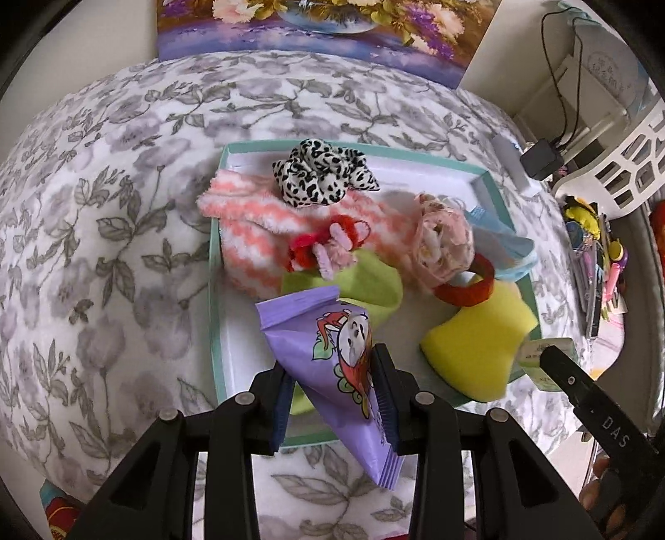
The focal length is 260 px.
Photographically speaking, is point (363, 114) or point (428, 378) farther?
point (363, 114)

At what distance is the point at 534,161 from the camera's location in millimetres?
260

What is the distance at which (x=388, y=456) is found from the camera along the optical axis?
0.093 m

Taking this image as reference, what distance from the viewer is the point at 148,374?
0.148 metres

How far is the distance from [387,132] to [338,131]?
0.208 ft

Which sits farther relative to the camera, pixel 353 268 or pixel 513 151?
pixel 513 151

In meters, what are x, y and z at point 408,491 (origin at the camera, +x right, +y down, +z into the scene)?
(0.065, 0.174, 0.157)

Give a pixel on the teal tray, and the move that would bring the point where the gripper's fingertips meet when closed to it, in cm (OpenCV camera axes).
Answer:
(216, 316), offset (-7.4, -1.5, 2.3)

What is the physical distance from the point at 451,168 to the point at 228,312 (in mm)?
268

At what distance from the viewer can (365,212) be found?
186 millimetres

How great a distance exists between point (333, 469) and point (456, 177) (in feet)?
1.055

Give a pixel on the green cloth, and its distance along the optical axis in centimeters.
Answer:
(370, 287), 16.2 centimeters

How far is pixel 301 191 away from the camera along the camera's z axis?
5.59 inches

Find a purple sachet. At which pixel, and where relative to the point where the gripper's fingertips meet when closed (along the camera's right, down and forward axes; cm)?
(333, 353), offset (0.1, -1.0, -4.0)

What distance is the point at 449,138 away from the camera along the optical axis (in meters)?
0.292

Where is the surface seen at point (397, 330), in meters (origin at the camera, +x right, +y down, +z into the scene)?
(0.052, 0.036, 0.194)

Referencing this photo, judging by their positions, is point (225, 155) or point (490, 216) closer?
point (225, 155)

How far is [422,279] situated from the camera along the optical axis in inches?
6.96

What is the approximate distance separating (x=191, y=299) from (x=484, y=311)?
22.1 cm

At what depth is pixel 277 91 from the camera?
0.249 meters
